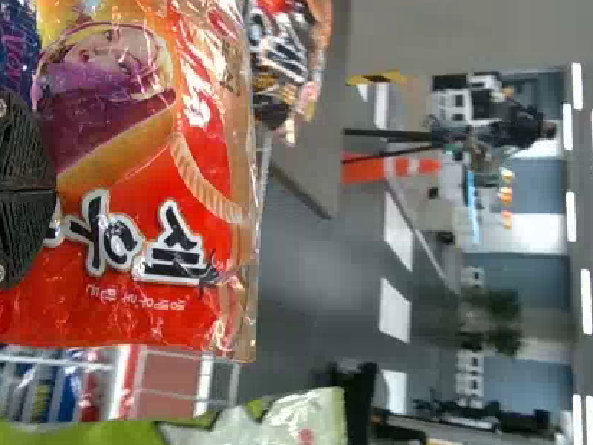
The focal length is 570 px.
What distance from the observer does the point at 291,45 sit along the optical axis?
40.1cm

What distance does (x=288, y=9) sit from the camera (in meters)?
0.40

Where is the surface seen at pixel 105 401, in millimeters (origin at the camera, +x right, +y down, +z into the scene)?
(-140, 131, 412)

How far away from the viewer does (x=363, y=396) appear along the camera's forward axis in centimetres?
398.6

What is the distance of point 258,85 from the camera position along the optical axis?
1.289 feet

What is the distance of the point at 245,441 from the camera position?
34.6 cm

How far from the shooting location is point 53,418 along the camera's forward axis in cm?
39.9

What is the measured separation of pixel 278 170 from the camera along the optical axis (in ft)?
4.03

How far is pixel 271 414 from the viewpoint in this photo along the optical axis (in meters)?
0.36

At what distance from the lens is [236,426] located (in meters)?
0.35
